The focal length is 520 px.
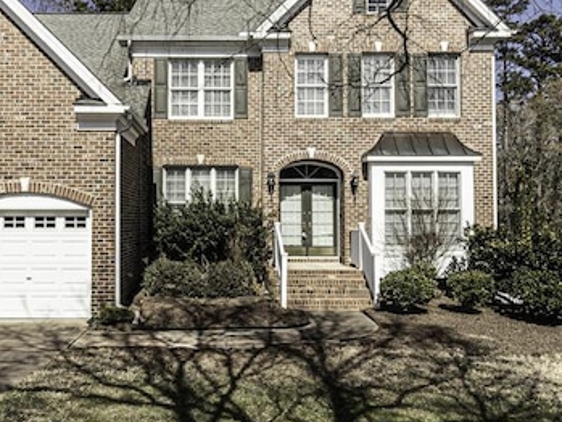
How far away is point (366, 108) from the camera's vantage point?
15.0m

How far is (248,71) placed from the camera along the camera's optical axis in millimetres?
14814

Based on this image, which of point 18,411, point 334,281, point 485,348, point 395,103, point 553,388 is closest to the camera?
point 18,411

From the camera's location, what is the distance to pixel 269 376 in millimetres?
7242

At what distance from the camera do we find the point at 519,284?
1148 centimetres

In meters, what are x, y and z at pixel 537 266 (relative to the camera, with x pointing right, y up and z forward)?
(5.58, -1.24, 12.64)

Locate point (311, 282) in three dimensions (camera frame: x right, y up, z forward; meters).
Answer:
(0.65, -1.65, 12.33)

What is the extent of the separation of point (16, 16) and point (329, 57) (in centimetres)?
816

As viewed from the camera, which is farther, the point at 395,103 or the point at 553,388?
the point at 395,103

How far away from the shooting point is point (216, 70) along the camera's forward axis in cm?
1474

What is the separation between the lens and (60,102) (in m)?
10.4

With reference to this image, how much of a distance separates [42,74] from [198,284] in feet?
18.0

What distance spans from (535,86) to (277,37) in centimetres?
2657

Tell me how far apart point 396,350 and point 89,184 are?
6613 millimetres

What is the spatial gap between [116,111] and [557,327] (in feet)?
31.6

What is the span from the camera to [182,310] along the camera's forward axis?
10.0 meters

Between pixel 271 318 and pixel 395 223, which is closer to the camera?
pixel 271 318

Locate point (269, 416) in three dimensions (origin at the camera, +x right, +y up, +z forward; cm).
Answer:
(-14, -225, 577)

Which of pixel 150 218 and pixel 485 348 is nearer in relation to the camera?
pixel 485 348

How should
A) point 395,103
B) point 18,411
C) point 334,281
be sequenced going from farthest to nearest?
point 395,103, point 334,281, point 18,411

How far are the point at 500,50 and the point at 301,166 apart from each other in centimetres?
2480

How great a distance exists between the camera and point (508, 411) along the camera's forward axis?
642 cm

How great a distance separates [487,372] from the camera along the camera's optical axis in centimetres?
795
